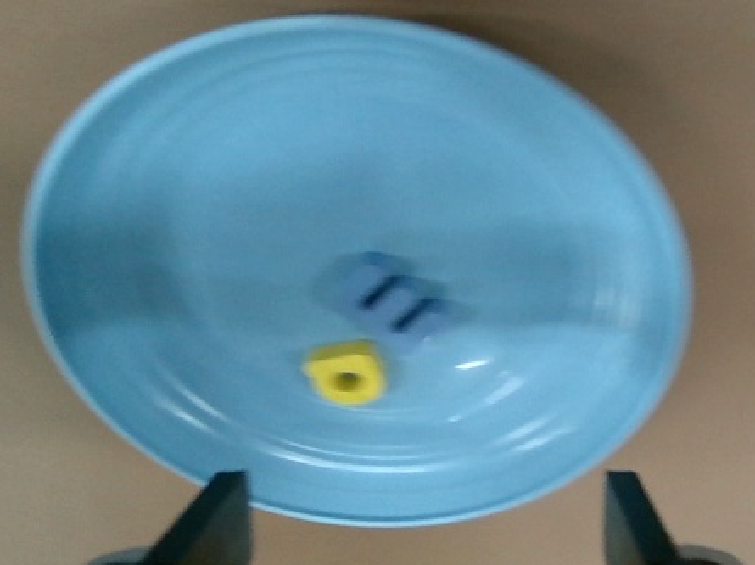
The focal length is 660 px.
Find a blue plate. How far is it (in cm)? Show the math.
Location: (270, 150)
Opposite edges: (24, 233), (690, 307)
Span in pixels = sqrt((690 - 24)**2 + (307 - 233)**2) = 670 px
Physical span ~ 19.2 cm
Distance = focal length * physical span / span in pixels = 660 * 19.2 / 670 = 18.9 cm
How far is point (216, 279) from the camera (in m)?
0.215
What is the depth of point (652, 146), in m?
0.197
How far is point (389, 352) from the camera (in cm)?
23.3
